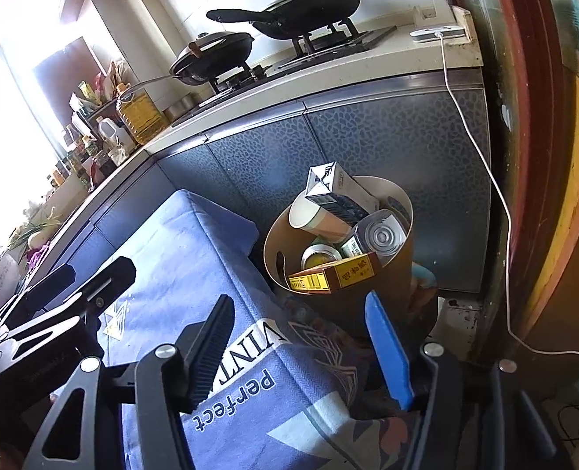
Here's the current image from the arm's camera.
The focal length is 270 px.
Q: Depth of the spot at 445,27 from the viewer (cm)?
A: 30.5 cm.
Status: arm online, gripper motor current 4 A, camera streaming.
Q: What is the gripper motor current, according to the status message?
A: 4 A
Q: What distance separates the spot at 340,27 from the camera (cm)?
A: 66.5 cm.
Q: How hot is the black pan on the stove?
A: I can't tell how hot the pan is from a photo.
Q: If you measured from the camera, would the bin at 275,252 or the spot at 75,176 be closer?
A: The bin at 275,252.
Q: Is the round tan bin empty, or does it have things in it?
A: The bin has several things in it.
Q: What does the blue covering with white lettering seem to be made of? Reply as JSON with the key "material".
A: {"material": "fabric"}
